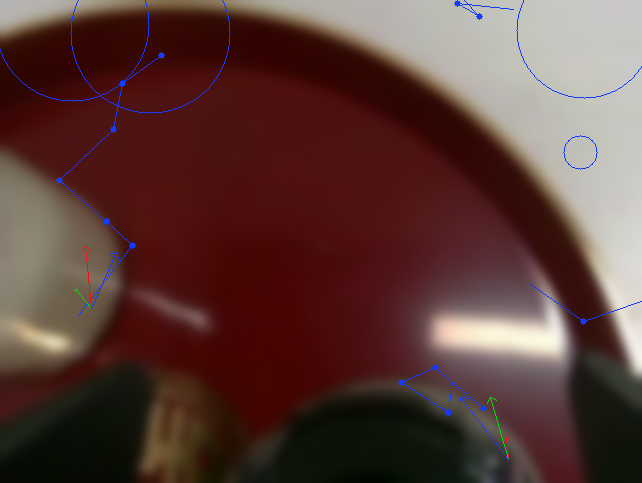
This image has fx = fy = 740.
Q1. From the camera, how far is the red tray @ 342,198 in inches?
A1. 9.5 inches

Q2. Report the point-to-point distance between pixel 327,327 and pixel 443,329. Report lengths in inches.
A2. 1.4 inches

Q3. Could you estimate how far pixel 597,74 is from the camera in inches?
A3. 9.5 inches

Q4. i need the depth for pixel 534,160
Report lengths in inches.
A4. 9.4 inches

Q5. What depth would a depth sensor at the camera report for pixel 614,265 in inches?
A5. 8.9 inches

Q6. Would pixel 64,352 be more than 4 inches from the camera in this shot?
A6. yes

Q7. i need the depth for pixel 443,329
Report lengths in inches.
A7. 8.9 inches

